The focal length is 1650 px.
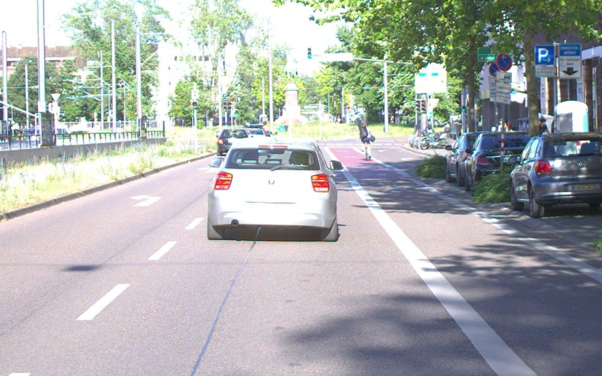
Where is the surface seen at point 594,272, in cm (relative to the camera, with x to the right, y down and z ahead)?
(340, 98, 1912)

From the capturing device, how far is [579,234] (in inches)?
1012

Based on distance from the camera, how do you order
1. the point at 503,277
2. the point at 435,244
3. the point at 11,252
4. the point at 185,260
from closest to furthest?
the point at 503,277 → the point at 185,260 → the point at 11,252 → the point at 435,244

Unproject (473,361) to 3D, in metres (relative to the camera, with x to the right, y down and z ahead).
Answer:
(1.21, 1.21, 11.59)

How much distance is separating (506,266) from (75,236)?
283 inches

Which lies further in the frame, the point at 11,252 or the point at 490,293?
the point at 11,252

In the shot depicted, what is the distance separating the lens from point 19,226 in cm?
2611

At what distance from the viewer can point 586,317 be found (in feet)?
47.9

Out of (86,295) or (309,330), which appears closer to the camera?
(309,330)

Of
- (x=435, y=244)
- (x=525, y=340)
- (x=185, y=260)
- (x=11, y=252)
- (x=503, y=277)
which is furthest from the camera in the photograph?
(x=435, y=244)

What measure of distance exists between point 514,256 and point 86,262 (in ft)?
18.6

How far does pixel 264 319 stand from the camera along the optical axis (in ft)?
45.5

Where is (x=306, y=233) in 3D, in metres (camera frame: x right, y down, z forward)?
(0.07, 0.59, 21.55)

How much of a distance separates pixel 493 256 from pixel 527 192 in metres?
10.2

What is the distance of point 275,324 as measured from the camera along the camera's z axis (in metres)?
13.6

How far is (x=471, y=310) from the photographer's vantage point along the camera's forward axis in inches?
587

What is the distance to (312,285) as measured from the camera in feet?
55.7

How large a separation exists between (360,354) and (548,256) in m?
9.85

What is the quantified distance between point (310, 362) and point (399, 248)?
11313mm

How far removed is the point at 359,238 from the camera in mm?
24831

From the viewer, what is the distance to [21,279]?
17520 millimetres

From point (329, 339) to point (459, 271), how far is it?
22.2ft

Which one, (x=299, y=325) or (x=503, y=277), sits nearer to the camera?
(x=299, y=325)
